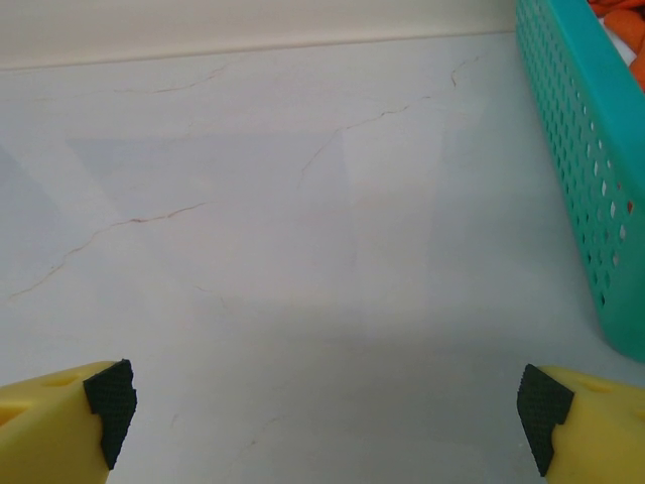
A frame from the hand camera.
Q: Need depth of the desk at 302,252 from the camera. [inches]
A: 8.6 inches.
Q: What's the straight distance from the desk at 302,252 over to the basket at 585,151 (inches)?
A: 5.5 inches.
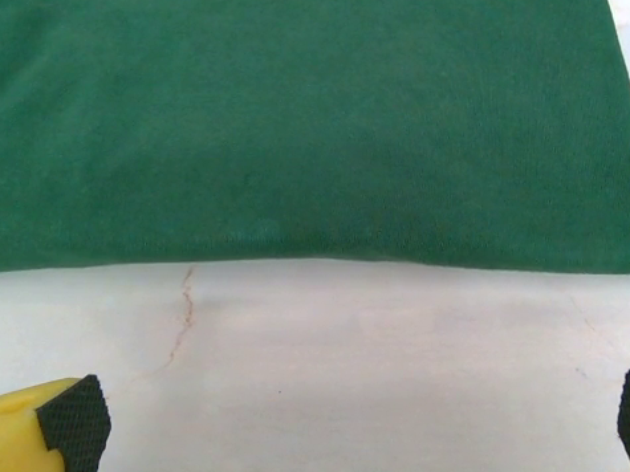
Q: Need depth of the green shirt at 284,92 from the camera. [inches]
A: 8.7 inches.
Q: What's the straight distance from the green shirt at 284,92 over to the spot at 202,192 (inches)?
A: 2.3 inches.
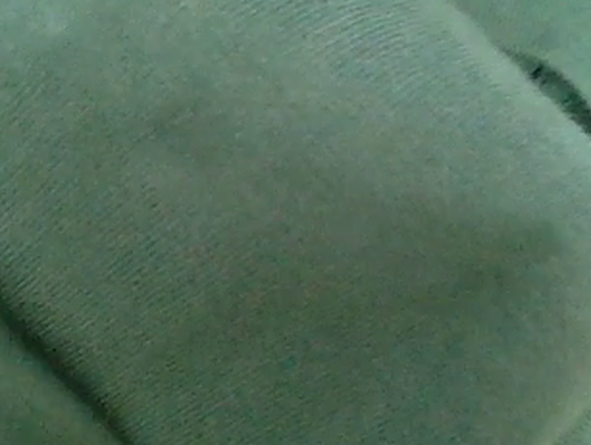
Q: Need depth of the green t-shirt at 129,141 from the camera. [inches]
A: 3.1 inches.
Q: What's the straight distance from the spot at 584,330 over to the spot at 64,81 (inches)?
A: 2.3 inches.
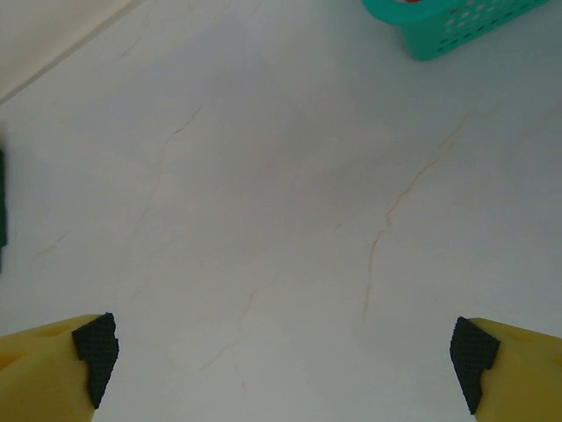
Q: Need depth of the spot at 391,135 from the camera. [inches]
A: 11.9 inches.
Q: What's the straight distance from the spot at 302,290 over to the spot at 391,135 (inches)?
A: 6.1 inches.
